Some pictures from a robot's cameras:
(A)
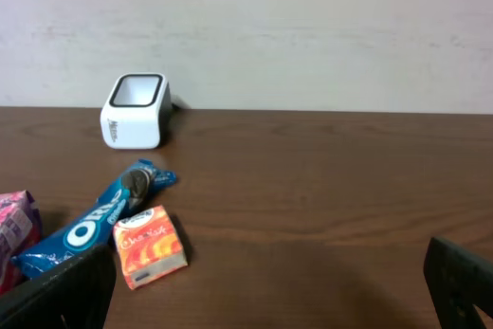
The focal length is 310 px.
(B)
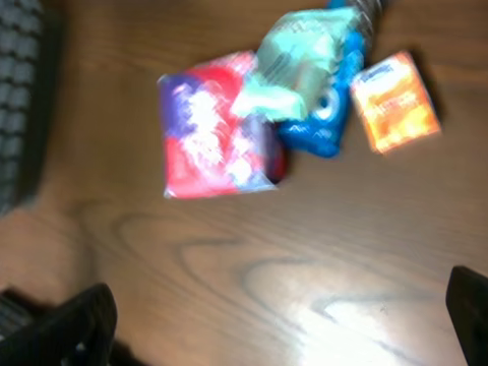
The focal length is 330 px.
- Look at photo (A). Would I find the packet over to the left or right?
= left
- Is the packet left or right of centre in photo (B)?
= right
